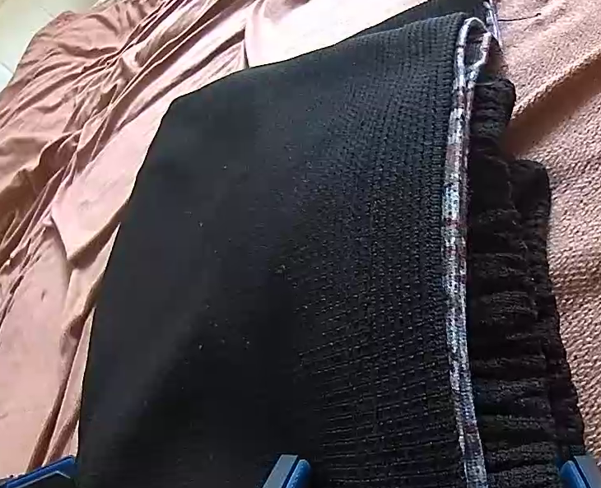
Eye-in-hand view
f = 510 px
point (488, 299) vs point (547, 91) farther ... point (547, 91)
est. distance point (547, 91) to point (370, 202) ... 4.0 in
farther from viewpoint point (370, 202) vs point (145, 86) ... point (145, 86)
deeper object, point (532, 443) vs point (181, 254) ... point (181, 254)
point (323, 96) depth value ... 6.9 in
